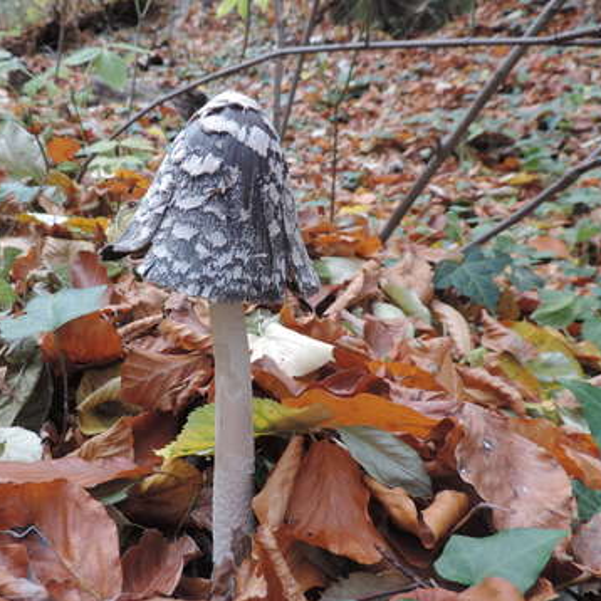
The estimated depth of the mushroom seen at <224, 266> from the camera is 26.7 centimeters.
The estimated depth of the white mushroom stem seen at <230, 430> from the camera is 30.2 centimeters.
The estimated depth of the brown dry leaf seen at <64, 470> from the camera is 31.9 centimeters.
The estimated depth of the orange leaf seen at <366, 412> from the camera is 32.2 centimeters.
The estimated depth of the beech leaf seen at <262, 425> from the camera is 33.7 centimeters.
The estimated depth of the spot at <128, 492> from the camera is 33.0 centimeters.
